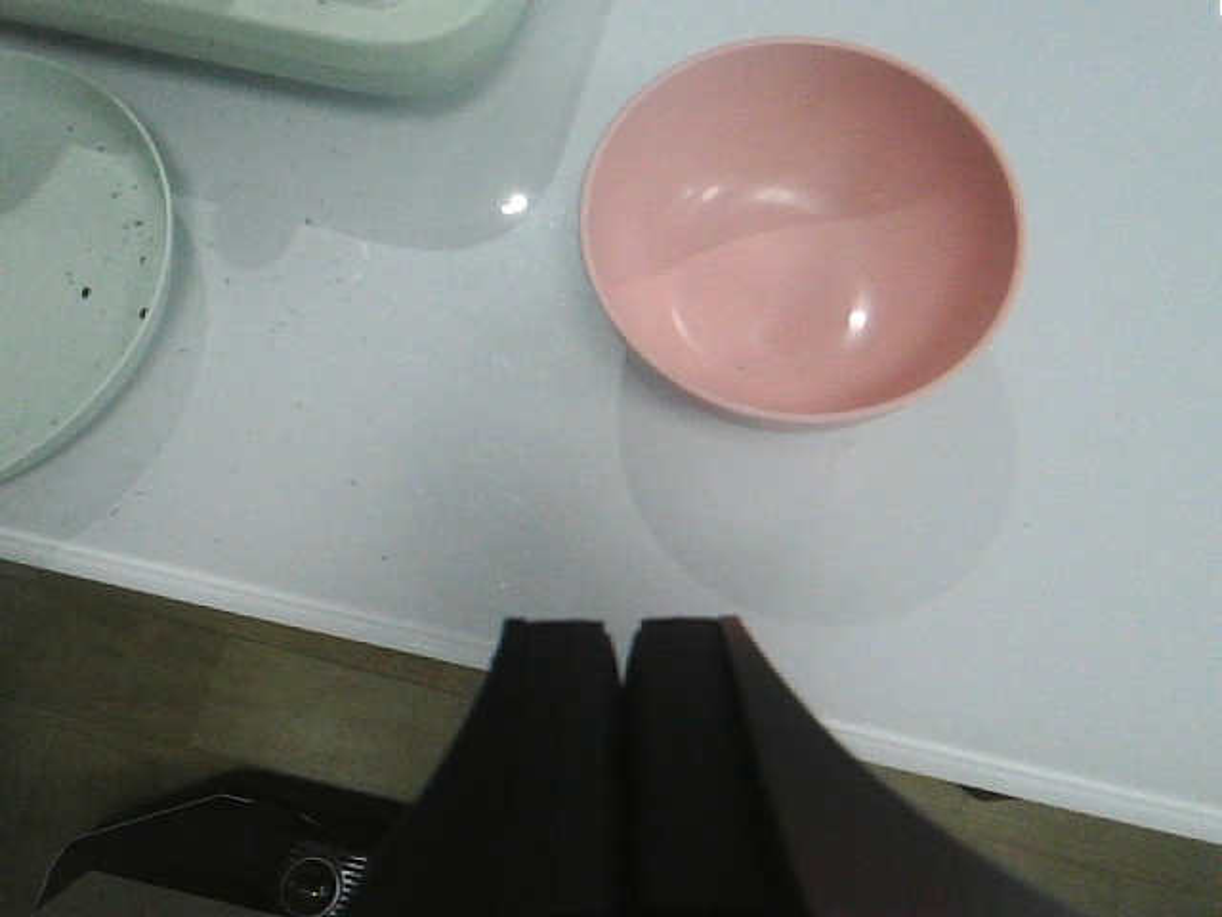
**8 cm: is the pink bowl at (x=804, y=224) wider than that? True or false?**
true

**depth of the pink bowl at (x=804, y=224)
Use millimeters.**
Approximately 334 mm.

